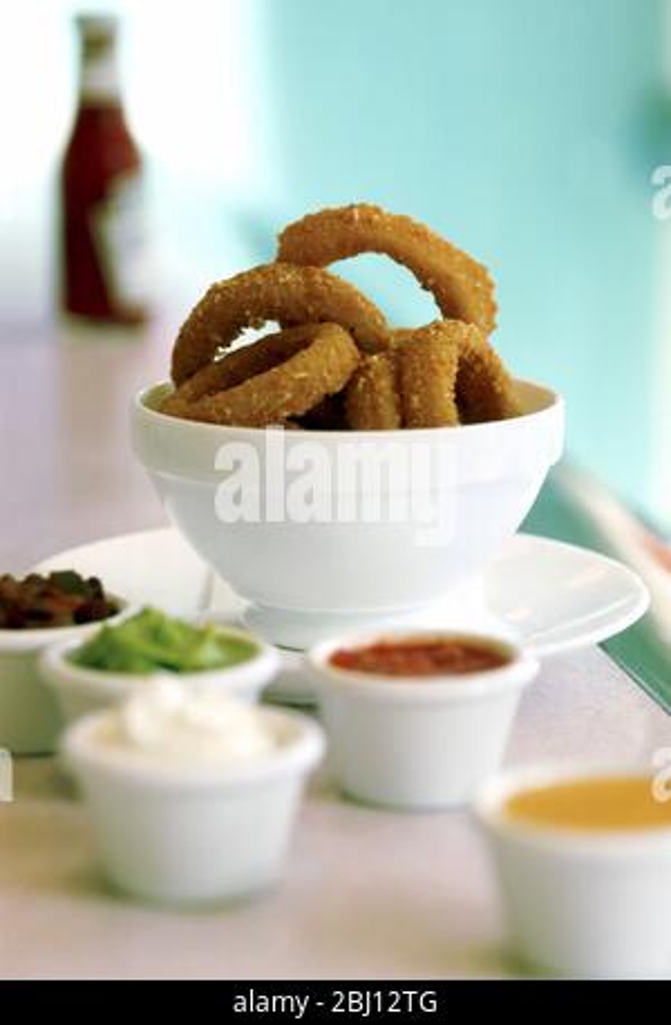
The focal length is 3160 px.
### The white saucer @ (506, 591) and the white ceramic bowl @ (347, 509): distance in inches?
5.1 inches.

### How far from the point at (48, 305) is the breaded onion ring @ (401, 247) in inches?
38.5 inches.

### Depth ordering question: the small white ramekin @ (193, 813) in front of the ketchup bottle relative to the camera?
Yes.

### please estimate depth for the white saucer
I need it in inches.
44.4 inches.

### Estimate depth: the breaded onion ring @ (401, 247). I need it in inches.
42.3 inches.

